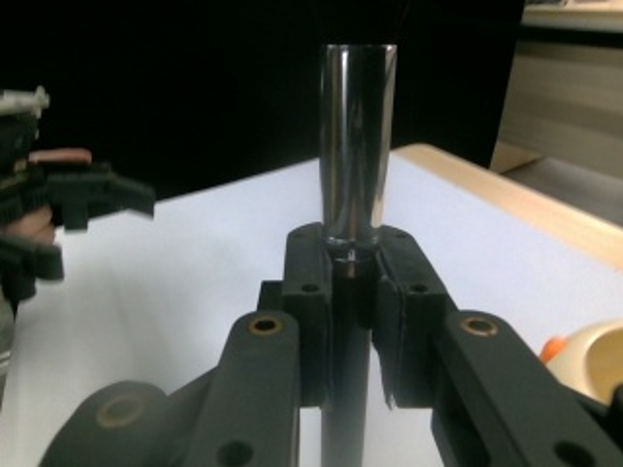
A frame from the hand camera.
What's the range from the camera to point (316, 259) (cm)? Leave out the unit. 8.9
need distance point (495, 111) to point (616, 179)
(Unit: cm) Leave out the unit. 49.8
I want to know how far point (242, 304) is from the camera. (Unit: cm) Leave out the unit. 38.1
